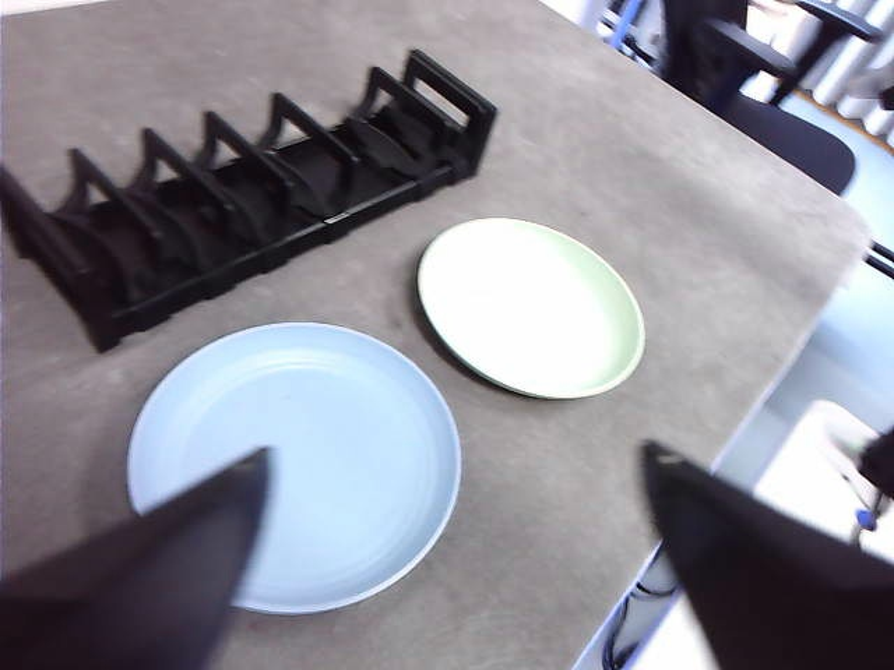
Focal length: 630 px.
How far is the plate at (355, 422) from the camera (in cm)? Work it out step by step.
True span ≈ 19.8 cm
Opposite edges: (191, 356), (412, 567)
Span in pixels = √((412 - 191)² + (567 - 356)²) = 306 px
Distance = focal length · true span / span in pixels = 630 · 19.8 / 306 = 40.8 cm
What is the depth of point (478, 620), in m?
0.386
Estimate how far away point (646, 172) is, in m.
0.764
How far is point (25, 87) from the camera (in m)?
0.578
